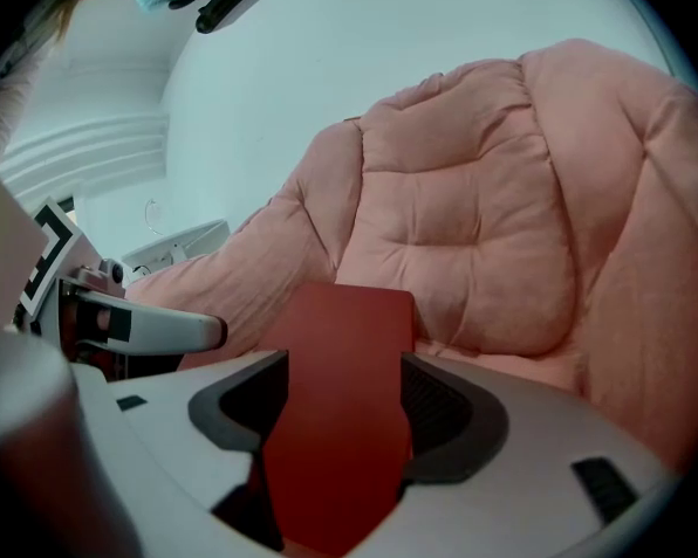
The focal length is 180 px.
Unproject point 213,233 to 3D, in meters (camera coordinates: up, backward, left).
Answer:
(0.255, -0.844, 0.780)

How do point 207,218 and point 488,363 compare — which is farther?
point 207,218

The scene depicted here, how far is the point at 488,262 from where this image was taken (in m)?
0.18

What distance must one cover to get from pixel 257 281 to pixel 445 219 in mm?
291

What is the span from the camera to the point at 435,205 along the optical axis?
0.24 metres

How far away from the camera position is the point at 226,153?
0.65m

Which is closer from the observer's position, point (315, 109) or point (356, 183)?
point (356, 183)

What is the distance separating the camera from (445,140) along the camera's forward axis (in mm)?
217

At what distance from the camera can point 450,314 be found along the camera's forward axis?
0.20 metres

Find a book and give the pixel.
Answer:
(340,400)

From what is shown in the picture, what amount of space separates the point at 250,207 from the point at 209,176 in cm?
46.2

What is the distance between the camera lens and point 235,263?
23.2 centimetres

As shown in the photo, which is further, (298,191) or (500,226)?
(298,191)

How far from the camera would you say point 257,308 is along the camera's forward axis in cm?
23.3

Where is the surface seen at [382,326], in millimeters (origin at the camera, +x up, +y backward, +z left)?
(-55, -197, -38)

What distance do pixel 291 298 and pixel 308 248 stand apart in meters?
0.10

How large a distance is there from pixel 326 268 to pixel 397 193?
0.608 feet

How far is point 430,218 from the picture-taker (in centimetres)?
25.0
